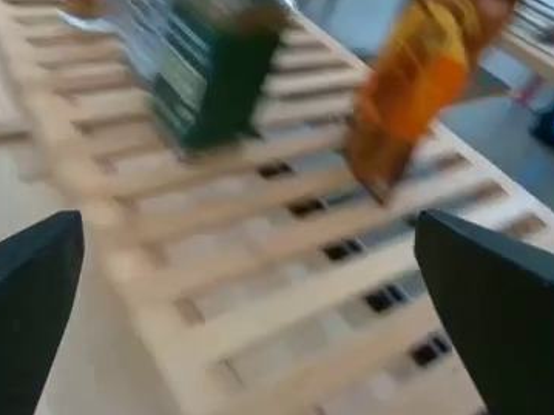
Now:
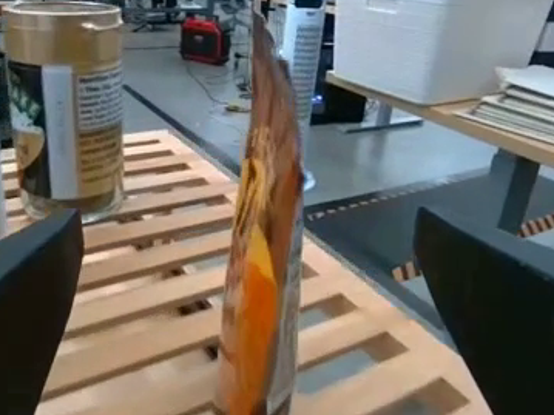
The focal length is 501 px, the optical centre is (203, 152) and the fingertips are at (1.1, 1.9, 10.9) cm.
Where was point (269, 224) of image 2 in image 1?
[472, 44]
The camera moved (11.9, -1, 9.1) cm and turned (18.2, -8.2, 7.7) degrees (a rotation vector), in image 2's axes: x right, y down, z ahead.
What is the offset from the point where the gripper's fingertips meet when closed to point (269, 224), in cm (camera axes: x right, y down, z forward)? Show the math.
Same point in image 1: (472, 44)
Lens distortion: small
Without the rotation = (472, 44) rotated by (-18.2, 8.2, -7.7) degrees = (555, 160)
Parallax in x = 555 - 269 = 286 px
Pixels from centre = 555 - 203 = 352 px
Depth = (focal length * move right - pixels from centre * move ahead) / parallax = (501 * 11.9 - 352 * 9.1) / 286 = (5961.9 - 3203.2) / 286 = 2758.7 / 286 = 9.6 cm
Right of the camera = (x - centre x) * depth / focal length = (269 - 203) * 9.6 / 501 = 1.3 cm
Down from the camera = (y - centre y) * depth / focal length = (224 - 152) * 9.6 / 501 = 1.4 cm
Offset = (right, down, depth) - fingertips = (1.3, 1.4, 9.6) - (1.1, 1.9, 10.9) = (0.2, -0.5, -1.3) cm
Would the fingertips close on that exact spot? yes
